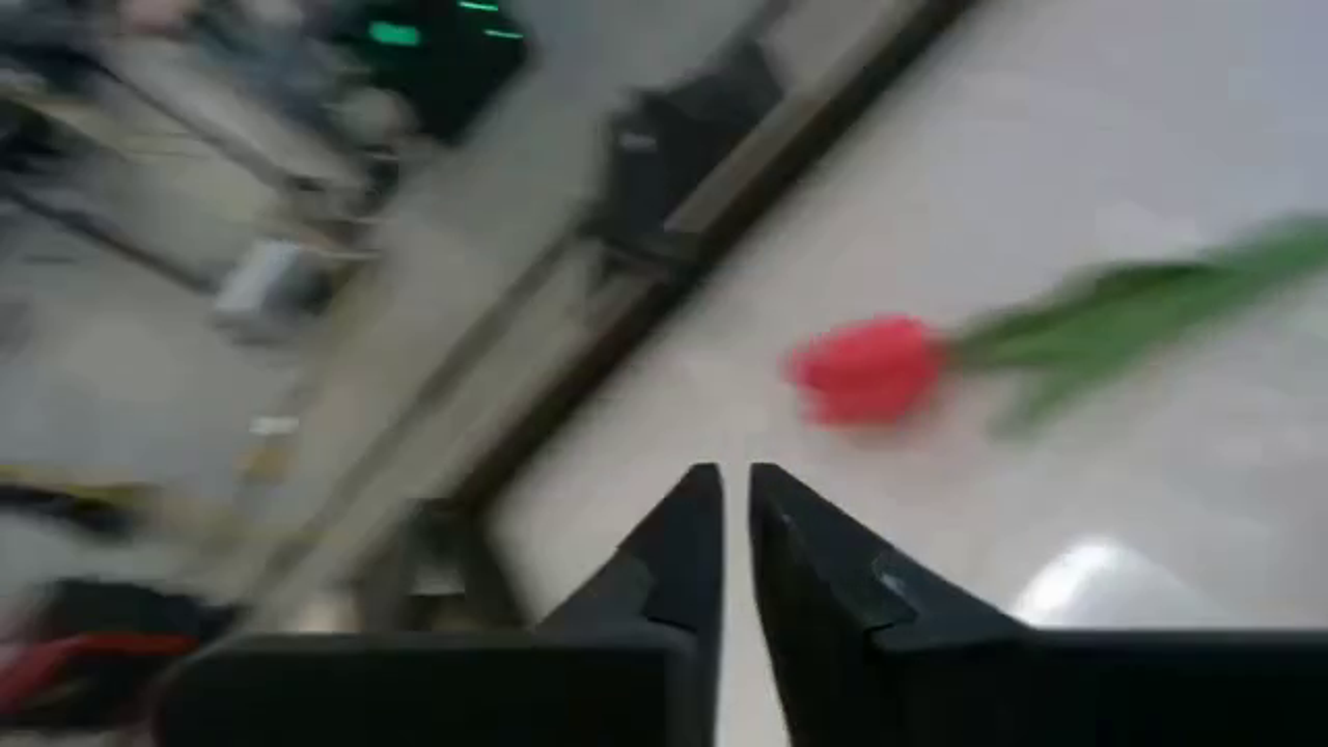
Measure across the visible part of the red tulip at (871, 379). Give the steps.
Real size ≈ 3.6 cm
Opposite edges: (852, 322), (887, 425)
Size in pixels = √((887 − 852)² + (425 − 322)²) = 109 px
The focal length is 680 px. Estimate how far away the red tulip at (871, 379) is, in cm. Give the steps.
Depth = focal length × real size ÷ size in pixels = 680 × 3.6 ÷ 109 = 22.5 cm
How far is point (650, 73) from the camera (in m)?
1.949
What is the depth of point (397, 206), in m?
2.469
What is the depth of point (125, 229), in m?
2.513
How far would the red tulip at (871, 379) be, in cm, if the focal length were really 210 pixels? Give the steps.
Depth = focal length × real size ÷ size in pixels = 210 × 3.6 ÷ 109 = 6.9 cm
